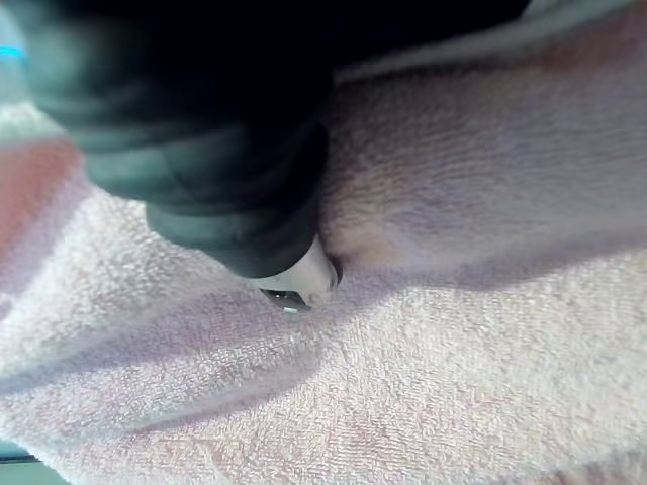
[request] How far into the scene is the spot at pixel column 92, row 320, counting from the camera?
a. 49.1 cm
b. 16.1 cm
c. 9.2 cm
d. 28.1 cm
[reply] c
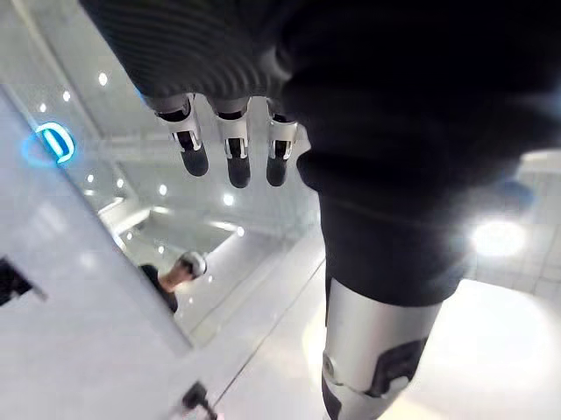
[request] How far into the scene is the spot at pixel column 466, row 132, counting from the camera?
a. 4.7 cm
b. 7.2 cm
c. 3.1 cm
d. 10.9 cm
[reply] a
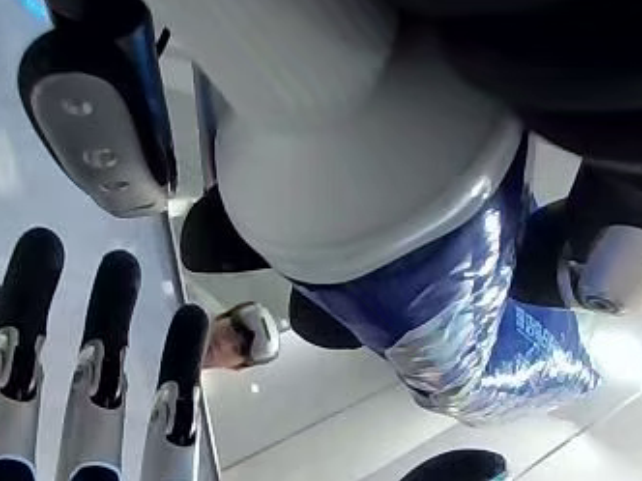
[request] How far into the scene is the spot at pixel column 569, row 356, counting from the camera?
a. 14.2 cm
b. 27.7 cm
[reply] a
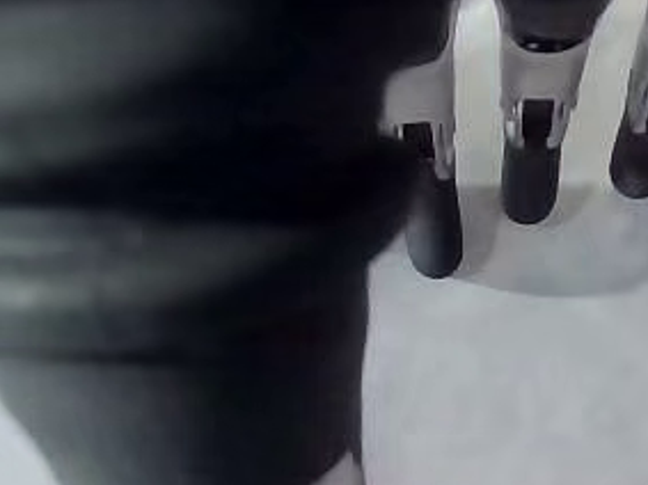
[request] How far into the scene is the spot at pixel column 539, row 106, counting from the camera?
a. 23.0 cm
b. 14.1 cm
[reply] b
